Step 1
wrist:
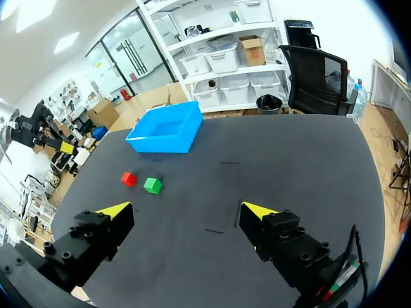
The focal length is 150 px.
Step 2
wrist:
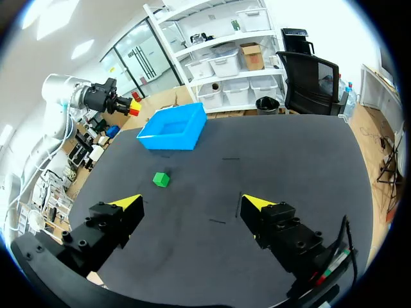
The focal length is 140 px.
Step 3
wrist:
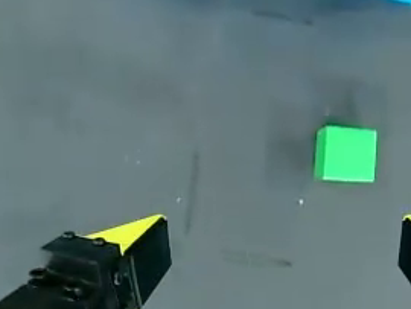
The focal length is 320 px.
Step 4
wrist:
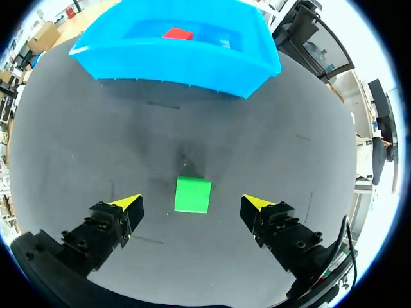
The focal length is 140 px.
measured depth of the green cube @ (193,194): 0.11 meters.
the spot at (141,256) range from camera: 0.12 meters.
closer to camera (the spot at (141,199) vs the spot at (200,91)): The spot at (141,199).
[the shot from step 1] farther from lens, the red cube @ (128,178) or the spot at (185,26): The spot at (185,26).
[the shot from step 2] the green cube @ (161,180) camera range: 0.34 meters.
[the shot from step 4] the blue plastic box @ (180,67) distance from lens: 0.12 meters.
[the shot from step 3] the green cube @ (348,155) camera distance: 0.16 meters.
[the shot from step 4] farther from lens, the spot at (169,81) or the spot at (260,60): The spot at (169,81).
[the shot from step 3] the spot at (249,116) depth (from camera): 0.19 meters.
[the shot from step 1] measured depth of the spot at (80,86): 2.85 meters.
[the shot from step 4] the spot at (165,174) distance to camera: 0.13 meters.
